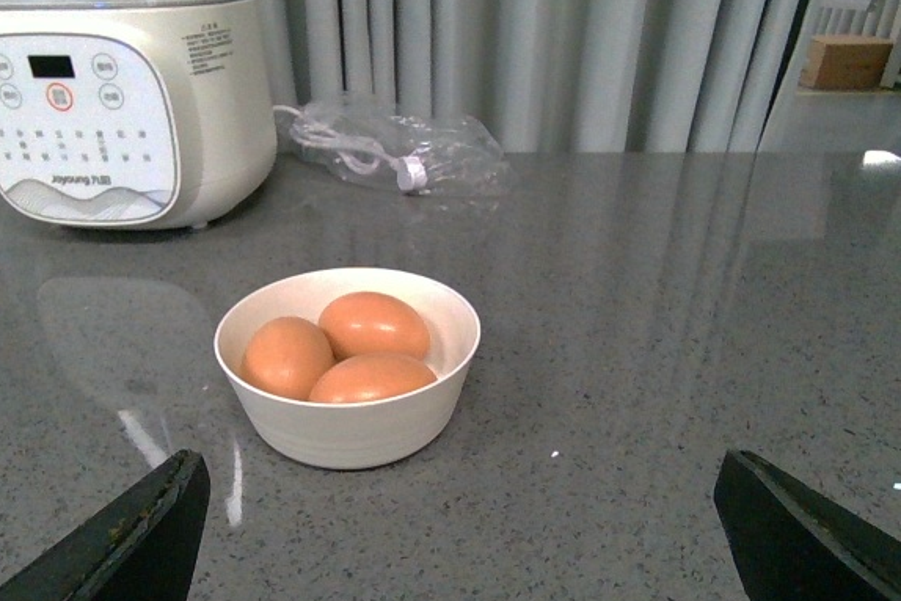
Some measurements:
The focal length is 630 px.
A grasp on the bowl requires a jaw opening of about 105 mm.
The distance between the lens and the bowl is 260 mm.
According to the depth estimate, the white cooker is 408 mm from the camera.
